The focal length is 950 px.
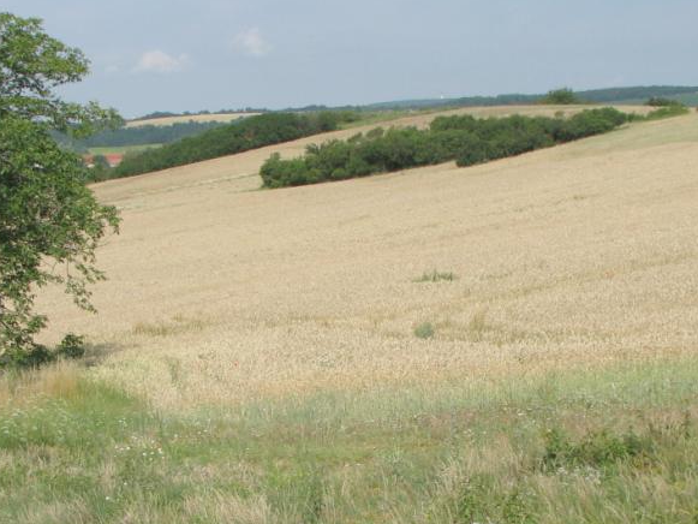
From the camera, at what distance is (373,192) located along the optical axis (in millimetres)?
51645

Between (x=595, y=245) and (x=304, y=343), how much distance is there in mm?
11726

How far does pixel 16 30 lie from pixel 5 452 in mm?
9279

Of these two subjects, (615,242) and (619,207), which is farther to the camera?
(619,207)

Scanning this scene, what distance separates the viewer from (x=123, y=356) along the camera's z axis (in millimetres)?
17287

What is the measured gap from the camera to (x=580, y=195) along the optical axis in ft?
125

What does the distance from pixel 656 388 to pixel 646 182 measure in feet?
104

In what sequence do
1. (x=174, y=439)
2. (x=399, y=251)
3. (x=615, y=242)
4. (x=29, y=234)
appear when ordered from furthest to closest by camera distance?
(x=399, y=251)
(x=615, y=242)
(x=29, y=234)
(x=174, y=439)

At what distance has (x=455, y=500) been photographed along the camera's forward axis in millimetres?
5407

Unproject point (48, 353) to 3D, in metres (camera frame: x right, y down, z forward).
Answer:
(-5.06, 1.55, 16.62)

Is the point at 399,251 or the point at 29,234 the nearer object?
the point at 29,234

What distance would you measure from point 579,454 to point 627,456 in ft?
1.06

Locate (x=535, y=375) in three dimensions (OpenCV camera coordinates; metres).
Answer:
(2.31, 1.41, 11.72)

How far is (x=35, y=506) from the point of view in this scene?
6914 millimetres

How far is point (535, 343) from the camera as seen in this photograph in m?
15.6

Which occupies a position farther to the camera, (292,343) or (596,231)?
(596,231)

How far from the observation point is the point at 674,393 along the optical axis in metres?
8.40

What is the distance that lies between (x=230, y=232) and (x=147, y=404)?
102 feet

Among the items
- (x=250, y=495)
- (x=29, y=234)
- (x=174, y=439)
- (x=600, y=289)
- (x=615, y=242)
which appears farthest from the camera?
(x=615, y=242)

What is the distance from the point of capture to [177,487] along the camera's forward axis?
696cm

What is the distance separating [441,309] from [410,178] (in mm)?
36400

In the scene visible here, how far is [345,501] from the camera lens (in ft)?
19.7

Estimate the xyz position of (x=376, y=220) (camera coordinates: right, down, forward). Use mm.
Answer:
(1172, -1741, 40048)
